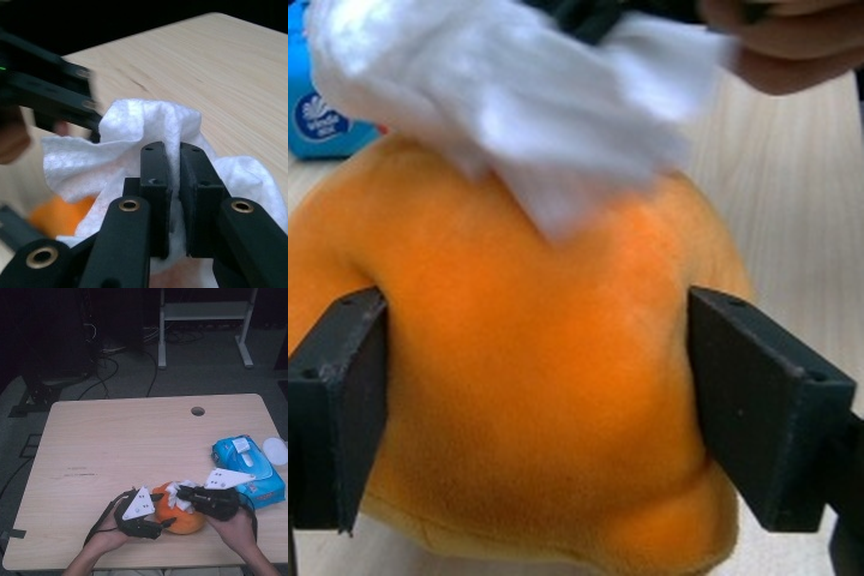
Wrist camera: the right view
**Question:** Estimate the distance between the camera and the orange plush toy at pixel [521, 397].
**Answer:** 7.9 centimetres

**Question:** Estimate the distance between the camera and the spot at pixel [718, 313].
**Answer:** 8.8 centimetres

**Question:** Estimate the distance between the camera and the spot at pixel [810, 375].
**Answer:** 7.4 centimetres

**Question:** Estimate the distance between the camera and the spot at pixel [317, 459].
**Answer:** 6.3 centimetres

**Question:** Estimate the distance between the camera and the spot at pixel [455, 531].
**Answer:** 8.6 centimetres

